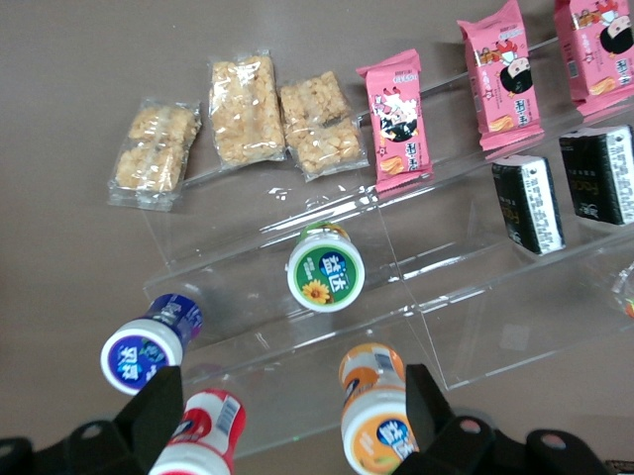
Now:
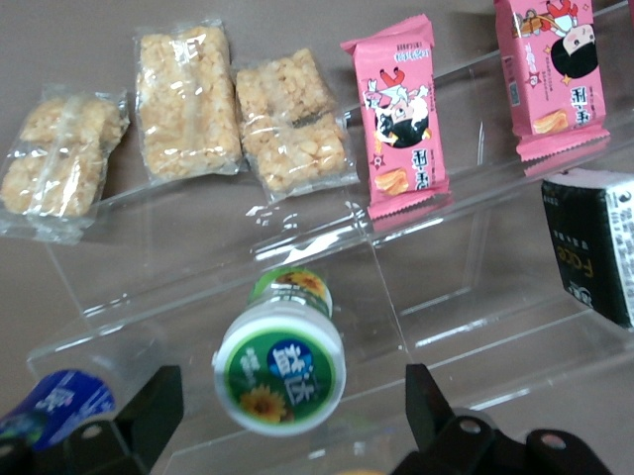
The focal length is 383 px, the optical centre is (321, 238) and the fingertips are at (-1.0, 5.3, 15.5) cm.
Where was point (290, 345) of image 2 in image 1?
[332, 255]
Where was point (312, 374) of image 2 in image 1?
[345, 273]
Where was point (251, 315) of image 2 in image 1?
[307, 240]
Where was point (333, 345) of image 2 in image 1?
[357, 256]
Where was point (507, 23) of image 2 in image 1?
[471, 55]
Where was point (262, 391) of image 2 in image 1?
[315, 284]
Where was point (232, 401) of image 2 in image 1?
[298, 290]
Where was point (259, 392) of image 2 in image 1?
[313, 284]
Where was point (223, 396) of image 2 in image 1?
[293, 286]
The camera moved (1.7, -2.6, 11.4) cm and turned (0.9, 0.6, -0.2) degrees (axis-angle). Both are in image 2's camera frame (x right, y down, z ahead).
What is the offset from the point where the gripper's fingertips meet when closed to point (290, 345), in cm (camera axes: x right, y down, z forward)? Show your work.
In image 1: (332, 255)
Lens distortion: small
Corrected for the turn = (332, 255) rotated by (-0.9, -0.6, 0.2) degrees = (328, 261)
Shift in y = 261 - 345 = -84 px
Pixels from centre = 261 - 238 = 23 px
Depth = (focal length × move down - pixels from centre × move ahead) / shift = (383 × (-2.6) - 23 × 11.4) / (-84) = (-995.8 - 262.2) / (-84) = -1258 / (-84) = 15.0 cm
Right of the camera = (x - centre x) × depth / focal length = (290 - 321) × 15.0 / 383 = -1.2 cm
Down from the camera = (y - centre y) × depth / focal length = (345 - 238) × 15.0 / 383 = 4.2 cm
Offset = (right, down, depth) - fingertips = (-1.2, 4.2, 15.0) - (-1.0, 5.3, 15.5) = (-0.2, -1.1, -0.5) cm
Would closing now pinch that exact spot? maybe
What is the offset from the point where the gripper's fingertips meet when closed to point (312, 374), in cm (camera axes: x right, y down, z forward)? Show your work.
In image 1: (345, 273)
Lens distortion: small
Corrected for the turn = (345, 273) rotated by (-0.9, -0.6, 0.2) degrees = (341, 279)
Shift in y = 279 - 374 = -95 px
Pixels from centre = 279 - 238 = 41 px
Depth = (focal length × move down - pixels from centre × move ahead) / shift = (383 × (-2.6) - 41 × 11.4) / (-95) = (-995.8 - 467.4) / (-95) = -1463.2 / (-95) = 15.4 cm
Right of the camera = (x - centre x) × depth / focal length = (312 - 321) × 15.4 / 383 = -0.4 cm
Down from the camera = (y - centre y) × depth / focal length = (374 - 238) × 15.4 / 383 = 5.5 cm
Offset = (right, down, depth) - fingertips = (-0.4, 5.5, 15.4) - (-1.0, 5.3, 15.5) = (0.6, 0.2, -0.1) cm
Would closing now pinch that exact spot? yes
